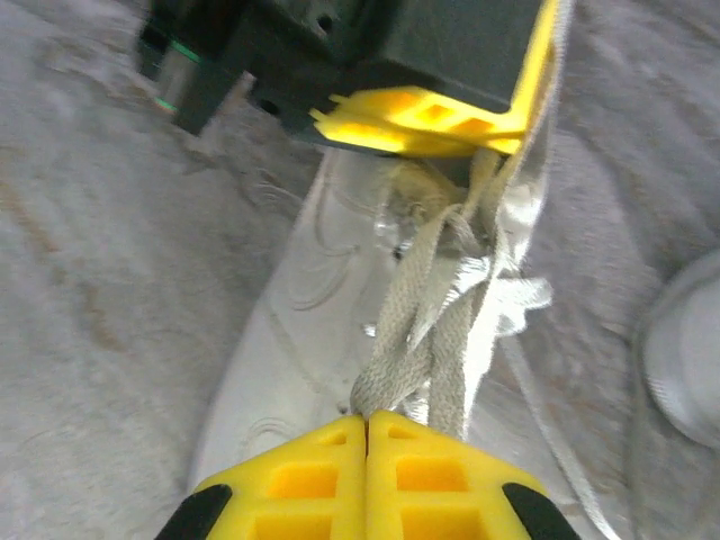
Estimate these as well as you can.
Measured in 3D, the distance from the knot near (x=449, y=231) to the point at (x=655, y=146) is 27.1 cm.
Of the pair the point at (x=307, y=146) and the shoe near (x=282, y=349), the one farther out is the point at (x=307, y=146).
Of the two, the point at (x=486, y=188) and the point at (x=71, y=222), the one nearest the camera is the point at (x=486, y=188).
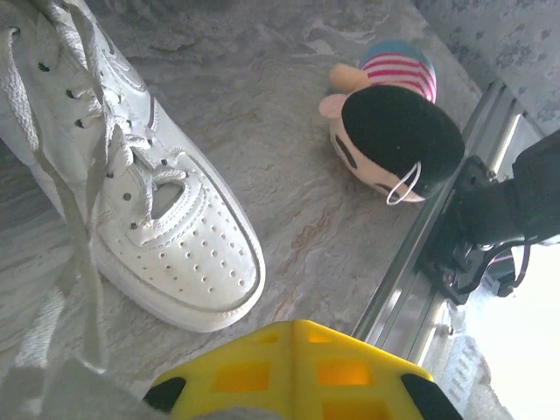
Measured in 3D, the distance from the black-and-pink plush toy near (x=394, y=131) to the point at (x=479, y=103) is 33.3 cm.
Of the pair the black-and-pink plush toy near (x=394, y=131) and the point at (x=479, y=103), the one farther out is the point at (x=479, y=103).
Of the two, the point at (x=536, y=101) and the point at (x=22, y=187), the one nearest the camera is the point at (x=22, y=187).
